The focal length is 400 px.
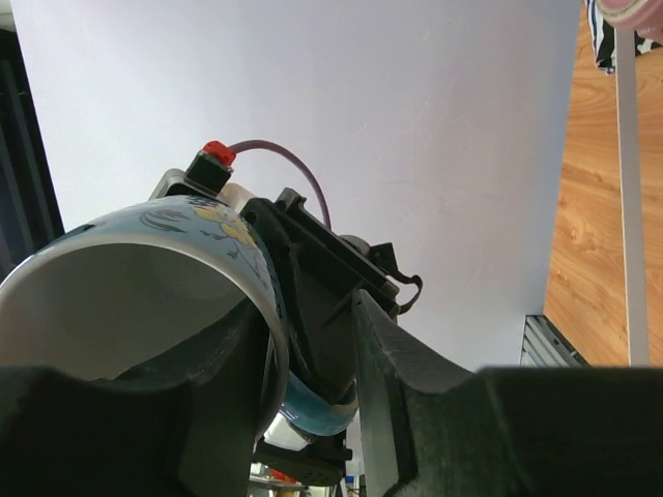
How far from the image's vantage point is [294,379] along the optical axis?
0.150 meters

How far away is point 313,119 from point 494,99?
1.022ft

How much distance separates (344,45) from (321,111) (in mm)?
113

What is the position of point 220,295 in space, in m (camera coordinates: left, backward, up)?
(0.047, -0.175, -0.022)

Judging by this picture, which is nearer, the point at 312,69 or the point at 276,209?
the point at 276,209

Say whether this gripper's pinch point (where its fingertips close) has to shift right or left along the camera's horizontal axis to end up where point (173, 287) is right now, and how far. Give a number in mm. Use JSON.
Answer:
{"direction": "left", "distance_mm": 58}

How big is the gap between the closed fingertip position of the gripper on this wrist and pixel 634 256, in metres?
0.297

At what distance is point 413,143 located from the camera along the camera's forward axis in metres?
0.712

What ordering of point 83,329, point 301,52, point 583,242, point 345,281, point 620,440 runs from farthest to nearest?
1. point 301,52
2. point 583,242
3. point 345,281
4. point 83,329
5. point 620,440

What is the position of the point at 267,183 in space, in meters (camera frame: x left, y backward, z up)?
(0.114, -0.755, 0.116)

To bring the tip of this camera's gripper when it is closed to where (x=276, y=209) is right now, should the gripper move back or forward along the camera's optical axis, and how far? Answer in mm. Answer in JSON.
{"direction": "forward", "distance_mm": 73}

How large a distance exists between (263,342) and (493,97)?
68.5cm

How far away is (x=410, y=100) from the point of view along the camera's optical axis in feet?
2.266

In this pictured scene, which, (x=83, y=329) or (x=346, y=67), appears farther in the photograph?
(x=346, y=67)

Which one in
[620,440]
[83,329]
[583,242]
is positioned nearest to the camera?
[620,440]

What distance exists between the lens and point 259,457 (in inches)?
19.03

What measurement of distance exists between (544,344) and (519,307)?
91 millimetres

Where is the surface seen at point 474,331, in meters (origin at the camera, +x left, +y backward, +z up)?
(-0.297, -0.814, -0.174)

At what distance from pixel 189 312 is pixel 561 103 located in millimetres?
722

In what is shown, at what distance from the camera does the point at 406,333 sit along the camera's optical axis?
9.9 centimetres

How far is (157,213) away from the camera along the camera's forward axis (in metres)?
0.121

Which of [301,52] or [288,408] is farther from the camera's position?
[301,52]

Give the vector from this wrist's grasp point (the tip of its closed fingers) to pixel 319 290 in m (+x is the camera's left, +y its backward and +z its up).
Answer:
(-0.002, -0.061, -0.004)

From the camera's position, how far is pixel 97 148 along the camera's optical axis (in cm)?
76.4

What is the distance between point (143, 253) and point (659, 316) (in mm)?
515

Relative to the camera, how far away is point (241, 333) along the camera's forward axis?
3.97 inches

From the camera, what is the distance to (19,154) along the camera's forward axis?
2012mm
